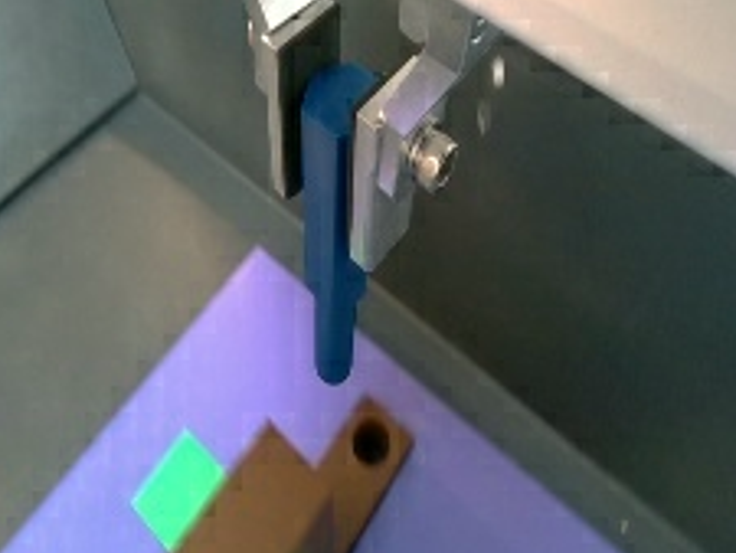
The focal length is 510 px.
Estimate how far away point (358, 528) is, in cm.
23.3
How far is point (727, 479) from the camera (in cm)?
25.4
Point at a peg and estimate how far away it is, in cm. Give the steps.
Pixel: (328, 233)
Edges: (324, 380), (339, 67)
Apparent size = sqrt((339 - 324)**2 + (380 - 67)**2) = 313 px
Actual size ~ 9.7 cm
Depth = focal length * actual size / apparent size = 510 * 9.7 / 313 = 15.8 cm
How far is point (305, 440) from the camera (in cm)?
26.2
